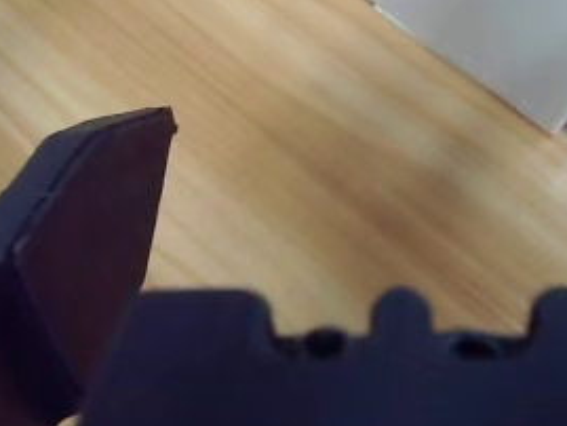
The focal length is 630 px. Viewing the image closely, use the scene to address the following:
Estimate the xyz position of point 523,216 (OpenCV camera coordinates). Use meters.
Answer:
(0.122, 0.003, 0.307)

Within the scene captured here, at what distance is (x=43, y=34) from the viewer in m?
0.381

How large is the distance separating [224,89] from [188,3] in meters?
0.059

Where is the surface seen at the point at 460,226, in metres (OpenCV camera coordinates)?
(0.090, 0.008, 0.313)

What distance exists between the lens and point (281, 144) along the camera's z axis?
0.341m

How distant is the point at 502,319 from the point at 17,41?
0.311 meters

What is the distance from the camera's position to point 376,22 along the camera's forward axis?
34.2cm

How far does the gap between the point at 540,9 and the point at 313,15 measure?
0.160 metres

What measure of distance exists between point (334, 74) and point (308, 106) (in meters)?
0.023

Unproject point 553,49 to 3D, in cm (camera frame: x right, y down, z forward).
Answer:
(10.8, -6.6, 23.5)

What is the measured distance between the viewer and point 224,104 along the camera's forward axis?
35.1 centimetres

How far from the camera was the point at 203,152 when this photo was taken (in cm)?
34.9

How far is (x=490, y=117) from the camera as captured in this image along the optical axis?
0.319 m

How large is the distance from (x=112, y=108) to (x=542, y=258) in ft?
0.804

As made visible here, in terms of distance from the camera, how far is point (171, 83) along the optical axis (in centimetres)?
36.0

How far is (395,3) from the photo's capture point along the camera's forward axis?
1.048 ft

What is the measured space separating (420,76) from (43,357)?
0.905 feet

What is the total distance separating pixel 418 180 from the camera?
322 mm
